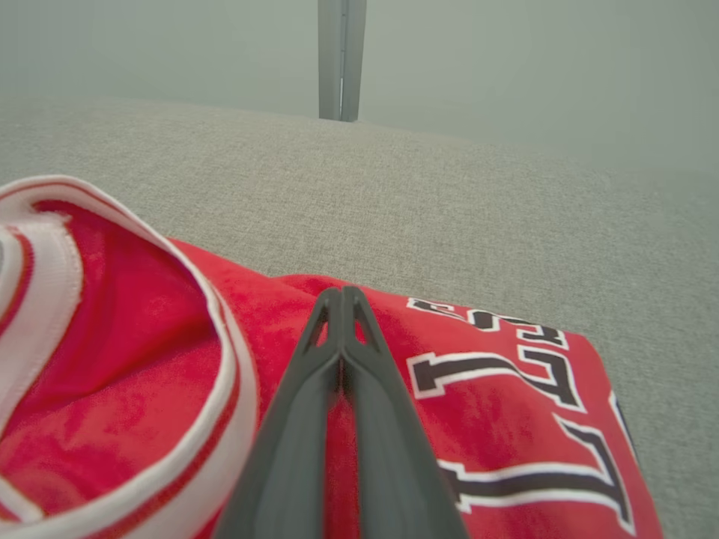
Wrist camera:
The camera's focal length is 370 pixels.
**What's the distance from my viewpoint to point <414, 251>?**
213 mm.

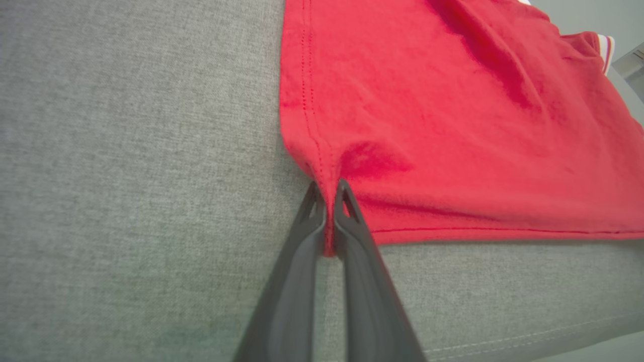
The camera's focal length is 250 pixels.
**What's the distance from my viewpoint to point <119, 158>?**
96 mm.

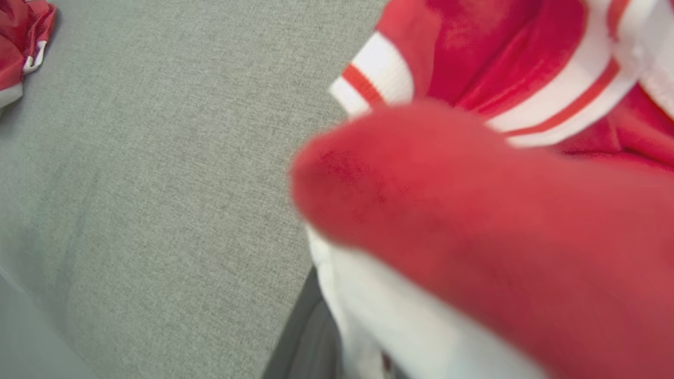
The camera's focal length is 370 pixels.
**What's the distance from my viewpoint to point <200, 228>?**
207 mm.

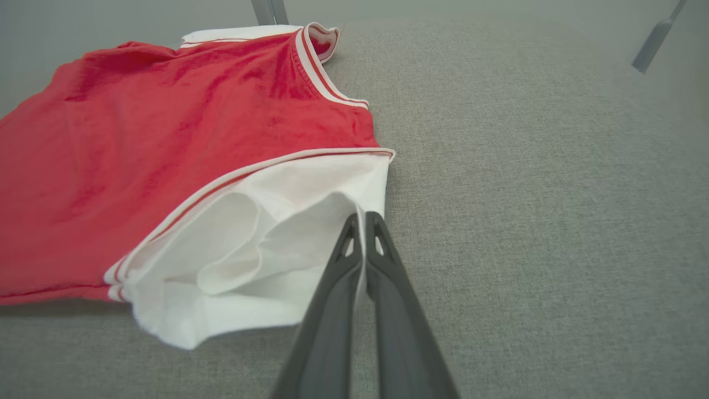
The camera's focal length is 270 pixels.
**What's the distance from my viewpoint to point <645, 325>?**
131 mm.

